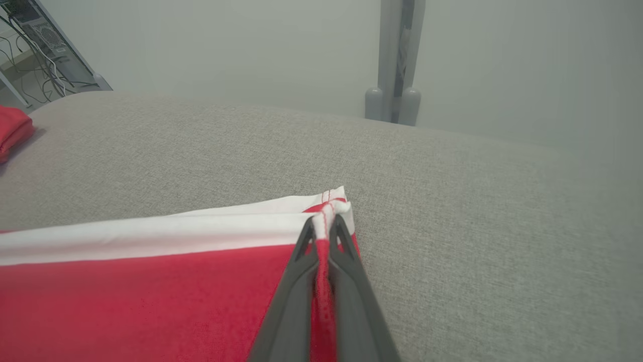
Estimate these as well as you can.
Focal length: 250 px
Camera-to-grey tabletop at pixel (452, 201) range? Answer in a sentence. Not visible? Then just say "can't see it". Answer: The grey tabletop at pixel (452, 201) sits 0.185 m from the camera.
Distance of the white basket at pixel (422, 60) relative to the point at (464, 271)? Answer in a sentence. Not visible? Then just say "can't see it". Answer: can't see it
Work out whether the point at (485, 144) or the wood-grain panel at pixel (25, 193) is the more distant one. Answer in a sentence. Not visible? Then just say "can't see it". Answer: can't see it
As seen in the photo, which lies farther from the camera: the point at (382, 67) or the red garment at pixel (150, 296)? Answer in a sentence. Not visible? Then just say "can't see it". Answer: Given the point at (382, 67) and the red garment at pixel (150, 296), the farther one from the lens is the point at (382, 67).
